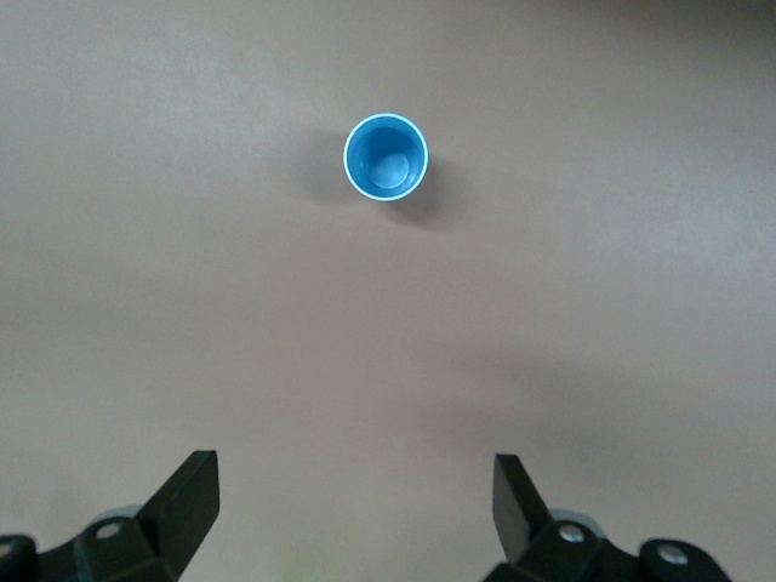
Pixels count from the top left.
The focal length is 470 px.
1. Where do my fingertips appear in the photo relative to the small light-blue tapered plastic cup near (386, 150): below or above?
below
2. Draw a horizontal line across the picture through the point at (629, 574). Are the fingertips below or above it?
above
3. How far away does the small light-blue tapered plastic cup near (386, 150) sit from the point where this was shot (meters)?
0.535 meters
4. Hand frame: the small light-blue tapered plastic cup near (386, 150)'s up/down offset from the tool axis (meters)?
up: 0.177 meters
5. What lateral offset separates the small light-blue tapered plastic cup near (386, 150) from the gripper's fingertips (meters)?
right: 0.009 meters
